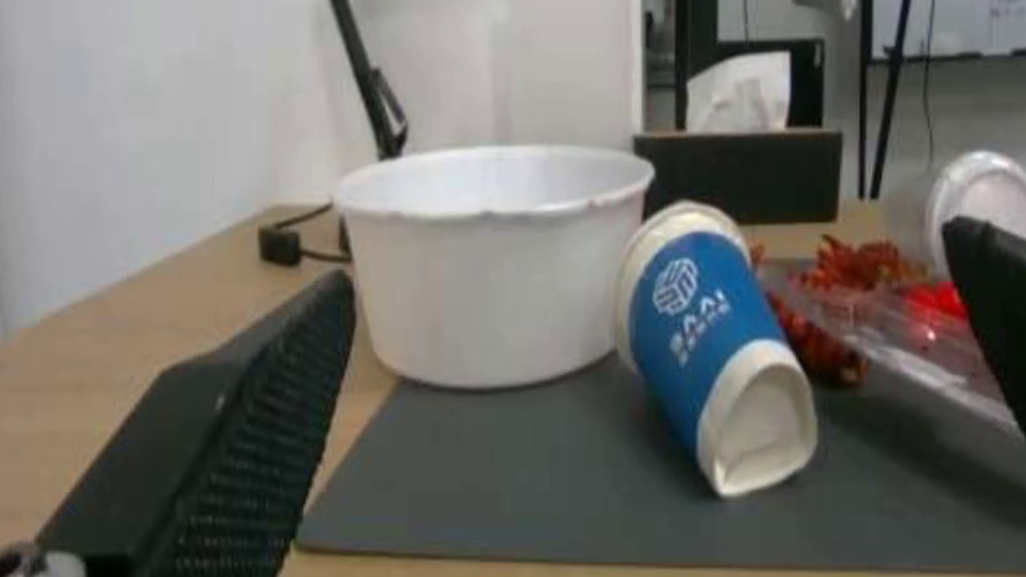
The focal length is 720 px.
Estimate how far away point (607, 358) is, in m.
0.468
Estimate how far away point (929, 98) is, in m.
2.859
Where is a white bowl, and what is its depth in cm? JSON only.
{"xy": [490, 248], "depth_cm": 40.2}
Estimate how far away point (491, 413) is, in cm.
40.8
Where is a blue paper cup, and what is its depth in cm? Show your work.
Position in the image: (695, 321)
Endpoints: (645, 380), (776, 322)
Size in the image = sqrt((776 - 645)^2 + (380 - 322)^2) = 143 px
Actual size: about 7.3 cm
Distance from the camera = focal length * actual size / size in the image = 720 * 7.3 / 143 = 36.8 cm
